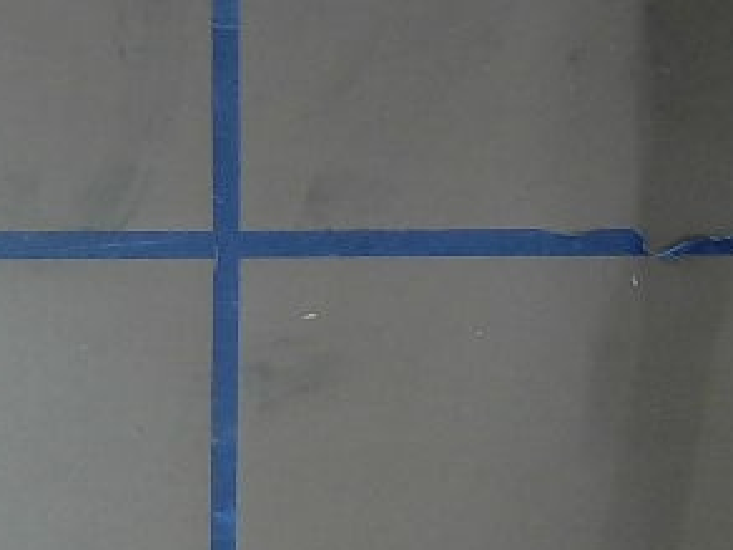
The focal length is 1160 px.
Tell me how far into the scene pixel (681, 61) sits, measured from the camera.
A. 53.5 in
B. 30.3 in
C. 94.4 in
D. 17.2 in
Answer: D
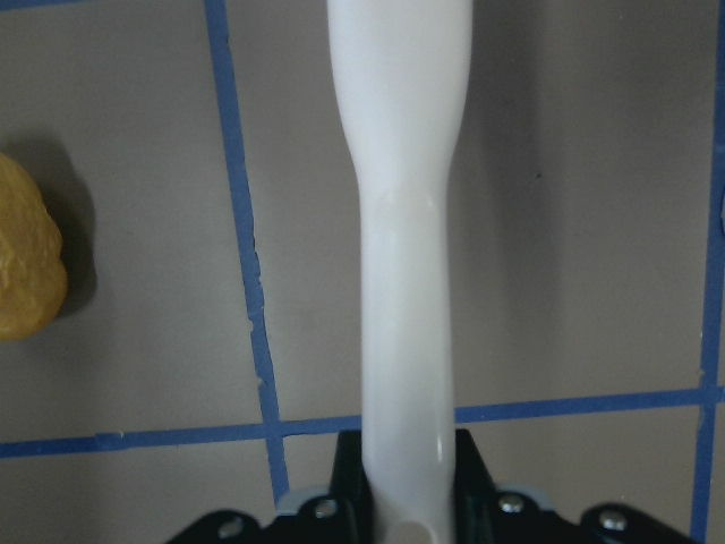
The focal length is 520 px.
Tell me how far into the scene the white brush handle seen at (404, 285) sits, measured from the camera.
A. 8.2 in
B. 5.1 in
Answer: B
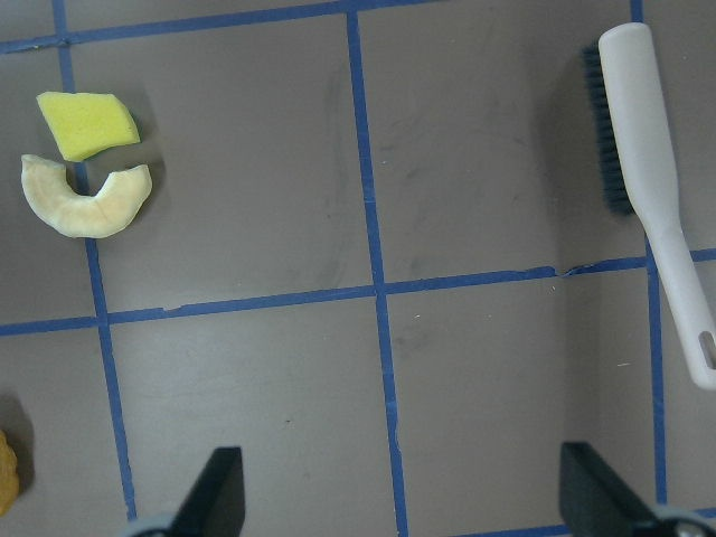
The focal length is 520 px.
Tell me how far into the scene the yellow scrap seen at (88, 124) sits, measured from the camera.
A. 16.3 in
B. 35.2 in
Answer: A
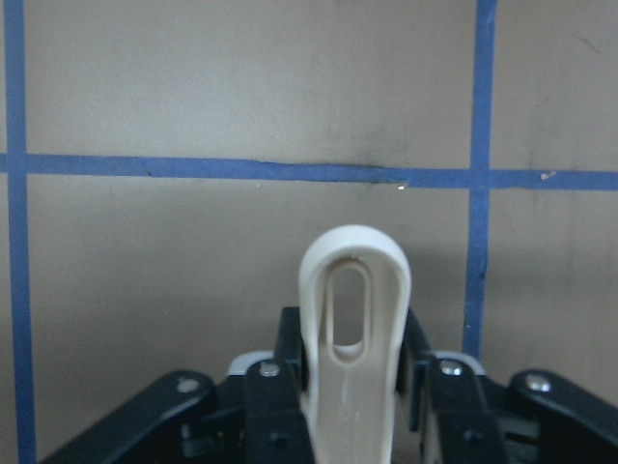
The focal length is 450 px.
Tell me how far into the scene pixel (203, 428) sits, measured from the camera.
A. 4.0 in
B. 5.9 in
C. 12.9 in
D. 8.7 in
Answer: A
